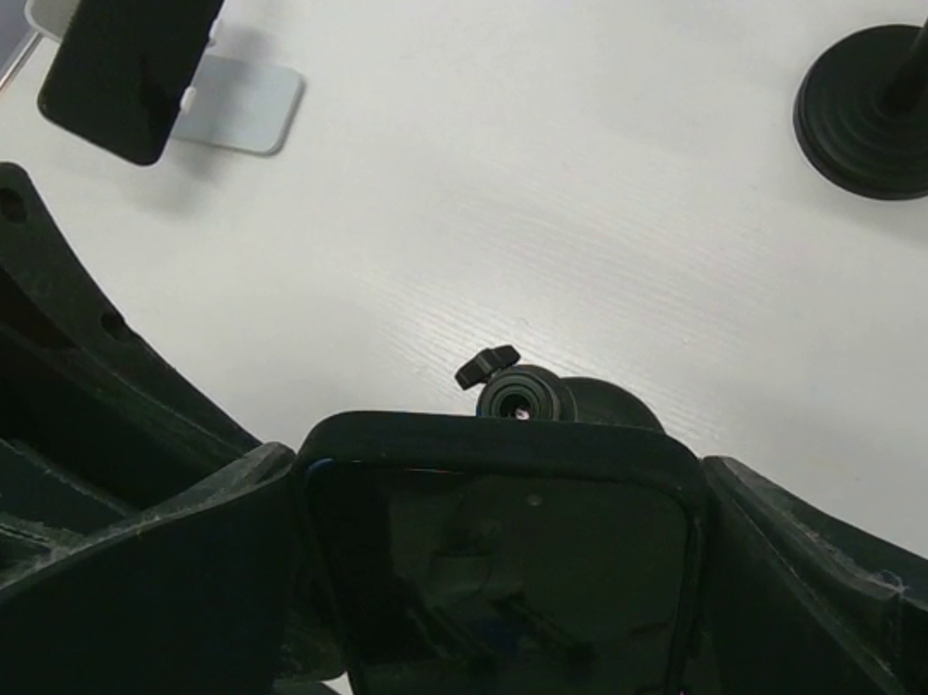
> Starting from the centre of the picture, which direction leads toward the phone stand at (x=898, y=95), left or right?
(1) left
(2) right
2
> Someone directly in front of the camera, looking back at it, wants to face the phone stand at (x=898, y=95). Should they turn right or left?
(1) left
(2) right
1
> Suppose the dark phone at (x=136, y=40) were carried across to the other side of the gripper. Would the gripper then be to the right of it, as the camera sees it?
(1) yes
(2) no
2
> Where should a highlight box go to cover the dark phone, left or right?
(1) left
(2) right
1
